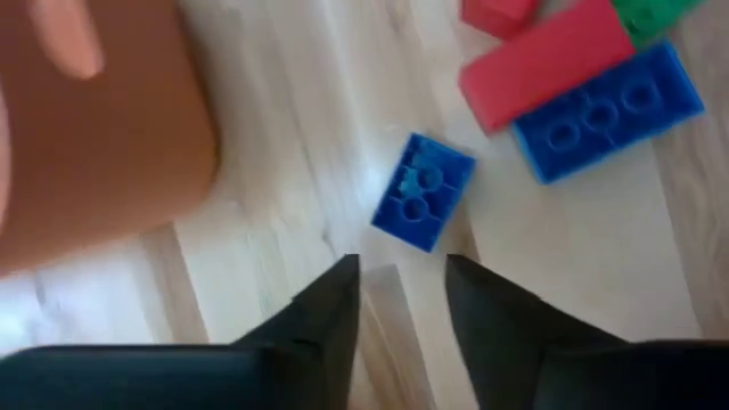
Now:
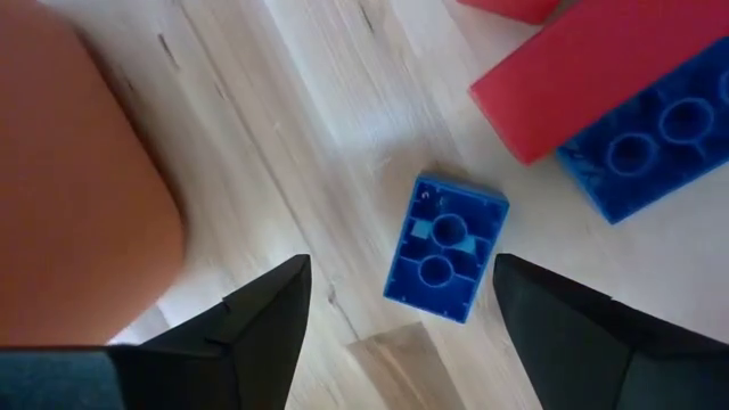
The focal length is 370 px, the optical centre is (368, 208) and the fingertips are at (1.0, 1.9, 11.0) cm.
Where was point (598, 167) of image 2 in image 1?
[540, 142]
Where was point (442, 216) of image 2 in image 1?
[425, 166]
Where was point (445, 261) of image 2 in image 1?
[422, 201]
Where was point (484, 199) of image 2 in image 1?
[457, 155]
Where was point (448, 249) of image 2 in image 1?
[425, 193]
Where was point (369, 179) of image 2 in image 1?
[373, 139]
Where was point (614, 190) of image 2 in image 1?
[549, 160]
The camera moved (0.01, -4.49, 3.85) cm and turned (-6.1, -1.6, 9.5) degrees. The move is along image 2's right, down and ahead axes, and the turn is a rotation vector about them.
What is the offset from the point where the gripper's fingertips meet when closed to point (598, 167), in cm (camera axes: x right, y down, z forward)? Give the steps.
Match in image 1: (540, 142)
Lens distortion: small
Corrected for the turn = (540, 142) rotated by (6.1, 1.6, -9.5) degrees = (541, 69)
Disparity in y = 69 − 167 = -98 px
Pixels from centre = 69 − 208 = -139 px
Depth = (focal length × move down − pixels from centre × move ahead) / disparity = (370 × (-4.49) − (-139) × 3.85) / (-98) = (-1661.3 − (-535.15)) / (-98) = -1126.15 / (-98) = 11.5 cm
Right of the camera = (x − centre x) × depth / focal length = (598 − 368) × 11.5 / 370 = 7.1 cm
Down from the camera = (y − centre y) × depth / focal length = (167 − 208) × 11.5 / 370 = -1.3 cm
Offset = (right, down, depth) − fingertips = (7.1, -1.3, 11.5) − (1.0, 1.9, 11.0) = (6.1, -3.2, 0.5) cm
Would the fingertips close on that exact spot? no
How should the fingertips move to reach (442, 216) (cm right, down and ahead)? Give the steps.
Match in image 1: (425, 166)
Lens distortion: small
Corrected for the turn = (425, 166) rotated by (6.1, 1.6, -9.5) degrees = (426, 115)
Disparity in y = 115 − 216 = -101 px
Pixels from centre = 115 − 208 = -93 px
Depth = (focal length × move down − pixels from centre × move ahead) / disparity = (370 × (-4.49) − (-93) × 3.85) / (-101) = (-1661.3 − (-358.05)) / (-101) = -1303.25 / (-101) = 12.9 cm
Right of the camera = (x − centre x) × depth / focal length = (442 − 368) × 12.9 / 370 = 2.6 cm
Down from the camera = (y − centre y) × depth / focal length = (216 − 208) × 12.9 / 370 = 0.3 cm
Offset = (right, down, depth) − fingertips = (2.6, 0.3, 12.9) − (1.0, 1.9, 11.0) = (1.6, -1.6, 1.9) cm
Would the fingertips close on that exact spot? no
